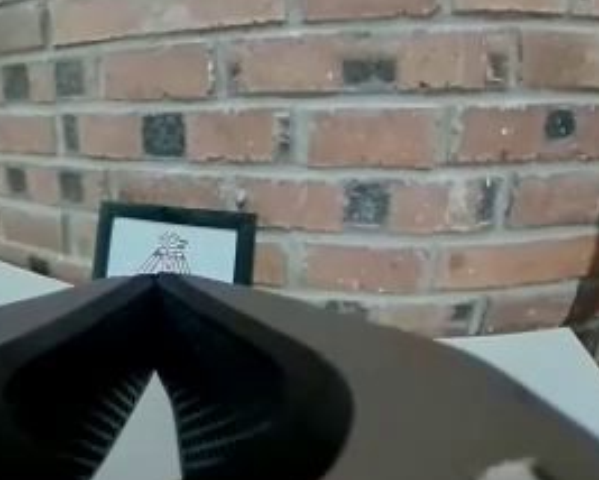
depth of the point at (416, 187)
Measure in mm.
297 mm
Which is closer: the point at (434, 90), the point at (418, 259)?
The point at (434, 90)
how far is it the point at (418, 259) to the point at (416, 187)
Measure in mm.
67 mm
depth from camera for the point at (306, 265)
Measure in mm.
332 mm
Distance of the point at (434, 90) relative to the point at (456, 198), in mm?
92 mm
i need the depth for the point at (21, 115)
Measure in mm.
260 mm
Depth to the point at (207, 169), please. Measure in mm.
289 mm
